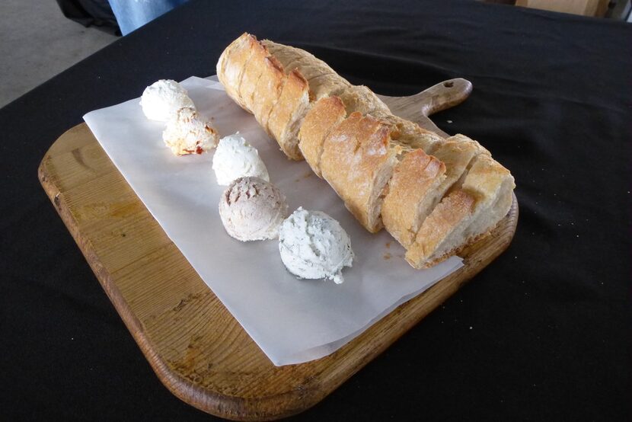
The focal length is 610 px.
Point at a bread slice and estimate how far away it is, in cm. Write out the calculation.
Position in the image: (472, 222)
Opposite edges: (419, 267), (507, 170)
Size in pixels = sqrt((507 - 419)^2 + (267 - 170)^2) = 131 px
Actual size ≈ 9.7 cm
Distance from the camera = focal length * actual size / size in pixels = 610 * 9.7 / 131 = 45.2 cm
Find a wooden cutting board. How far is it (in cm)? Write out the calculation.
Position in the image: (187, 300)
Opposite edges: (88, 262), (419, 319)
Size in pixels = sqrt((419 - 88)^2 + (319 - 262)^2) = 336 px
Actual size ≈ 24.7 cm
Distance from the camera = focal length * actual size / size in pixels = 610 * 24.7 / 336 = 44.8 cm
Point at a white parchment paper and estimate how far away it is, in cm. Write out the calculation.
Position in the image: (257, 263)
Opposite edges: (96, 110), (370, 324)
Size in pixels = sqrt((370 - 96)^2 + (324 - 110)^2) = 348 px
Actual size ≈ 27.2 cm
Distance from the camera = focal length * actual size / size in pixels = 610 * 27.2 / 348 = 47.7 cm
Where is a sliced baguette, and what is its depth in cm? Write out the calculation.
Position in the image: (360, 165)
Opposite edges: (354, 112), (369, 231)
Size in pixels = sqrt((369 - 354)^2 + (231 - 112)^2) = 120 px
Actual size ≈ 9.4 cm
Distance from the camera = focal length * actual size / size in pixels = 610 * 9.4 / 120 = 47.8 cm
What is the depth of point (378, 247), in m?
0.484
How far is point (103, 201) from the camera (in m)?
0.523
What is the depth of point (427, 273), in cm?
45.8
